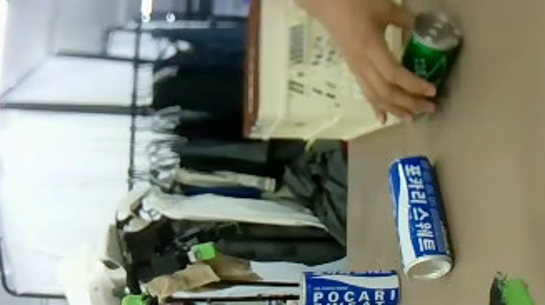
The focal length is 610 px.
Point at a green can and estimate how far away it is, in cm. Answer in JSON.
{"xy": [430, 52], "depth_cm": 61.6}
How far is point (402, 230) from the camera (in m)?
0.64
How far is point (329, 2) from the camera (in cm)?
66.4
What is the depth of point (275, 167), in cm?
207.5
